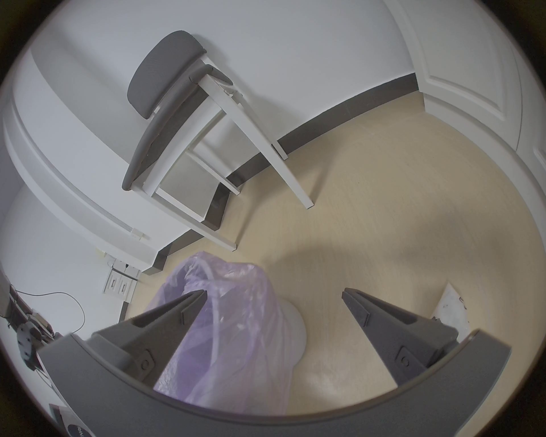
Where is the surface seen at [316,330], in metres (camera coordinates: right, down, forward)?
(0.091, 0.231, 0.253)

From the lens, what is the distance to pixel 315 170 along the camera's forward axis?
52.5cm

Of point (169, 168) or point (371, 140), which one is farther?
point (371, 140)

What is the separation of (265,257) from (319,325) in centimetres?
24.9

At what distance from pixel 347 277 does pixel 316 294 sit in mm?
77

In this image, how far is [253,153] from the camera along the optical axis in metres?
0.722

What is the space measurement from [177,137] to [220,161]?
52.0 cm

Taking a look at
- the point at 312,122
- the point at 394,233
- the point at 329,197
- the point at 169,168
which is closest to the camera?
the point at 394,233

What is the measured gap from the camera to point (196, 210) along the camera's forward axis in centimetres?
66.8

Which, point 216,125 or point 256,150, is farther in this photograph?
point 256,150

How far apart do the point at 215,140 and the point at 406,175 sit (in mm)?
781

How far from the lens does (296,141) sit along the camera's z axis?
664mm

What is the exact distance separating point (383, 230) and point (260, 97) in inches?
25.97

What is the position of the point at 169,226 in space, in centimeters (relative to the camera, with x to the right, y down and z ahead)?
(-59.5, 4.6, 74.8)

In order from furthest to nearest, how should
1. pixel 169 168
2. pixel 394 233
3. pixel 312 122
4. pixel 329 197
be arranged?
1. pixel 312 122
2. pixel 329 197
3. pixel 169 168
4. pixel 394 233

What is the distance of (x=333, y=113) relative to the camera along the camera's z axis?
55.1 cm

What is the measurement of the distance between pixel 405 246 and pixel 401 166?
234 mm

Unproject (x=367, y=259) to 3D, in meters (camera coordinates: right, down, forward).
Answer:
(0.199, 0.085, 0.272)

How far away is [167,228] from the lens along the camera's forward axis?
767 mm

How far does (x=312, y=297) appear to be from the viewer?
0.300 meters

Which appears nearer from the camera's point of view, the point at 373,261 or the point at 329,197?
the point at 373,261

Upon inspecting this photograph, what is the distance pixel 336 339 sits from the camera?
221 millimetres

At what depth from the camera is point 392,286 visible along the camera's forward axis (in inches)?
8.46
